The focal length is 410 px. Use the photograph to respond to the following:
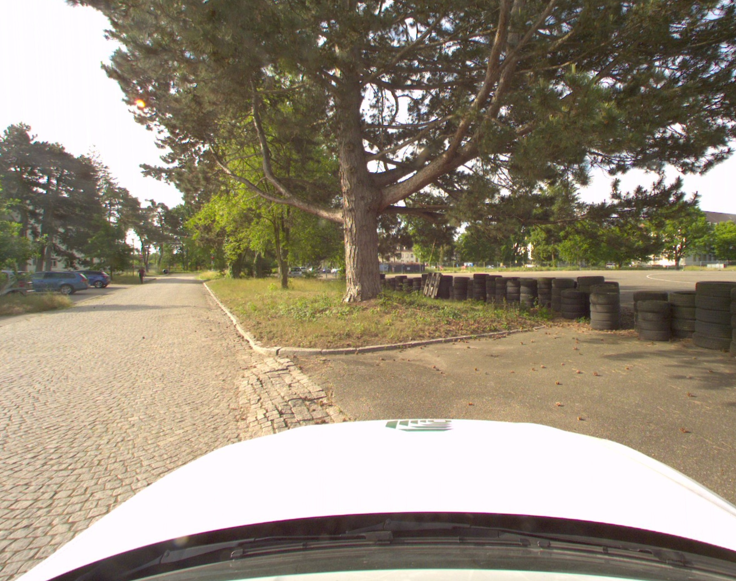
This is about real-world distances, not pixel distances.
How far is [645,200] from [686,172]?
2188mm

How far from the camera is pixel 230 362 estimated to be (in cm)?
716

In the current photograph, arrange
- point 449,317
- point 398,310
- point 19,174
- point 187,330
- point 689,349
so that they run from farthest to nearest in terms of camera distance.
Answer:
point 19,174
point 187,330
point 398,310
point 449,317
point 689,349

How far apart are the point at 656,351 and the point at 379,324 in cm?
517

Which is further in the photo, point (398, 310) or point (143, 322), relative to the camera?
point (143, 322)

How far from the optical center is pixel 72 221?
5244cm

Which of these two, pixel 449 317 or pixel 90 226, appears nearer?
pixel 449 317

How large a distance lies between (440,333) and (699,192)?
7494 millimetres

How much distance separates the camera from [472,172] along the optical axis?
280 inches

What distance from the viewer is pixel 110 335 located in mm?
10369

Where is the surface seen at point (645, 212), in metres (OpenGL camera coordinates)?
(7.21, 1.99, -9.62)

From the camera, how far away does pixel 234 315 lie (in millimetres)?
13583

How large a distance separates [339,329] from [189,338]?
145 inches

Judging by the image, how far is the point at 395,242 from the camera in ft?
58.7

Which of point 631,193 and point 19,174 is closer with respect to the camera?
point 631,193

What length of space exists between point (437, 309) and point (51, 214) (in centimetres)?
5796

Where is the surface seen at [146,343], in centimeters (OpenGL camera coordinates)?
(-459, -107, -925)

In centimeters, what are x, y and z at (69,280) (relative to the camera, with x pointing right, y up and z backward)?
(-1867, 72, -2813)

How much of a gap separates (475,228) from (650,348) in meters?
4.32

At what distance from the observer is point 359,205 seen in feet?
36.1

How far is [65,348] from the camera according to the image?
8975 millimetres

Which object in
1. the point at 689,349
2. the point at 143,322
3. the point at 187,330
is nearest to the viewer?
the point at 689,349

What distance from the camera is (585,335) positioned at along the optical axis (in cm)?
790
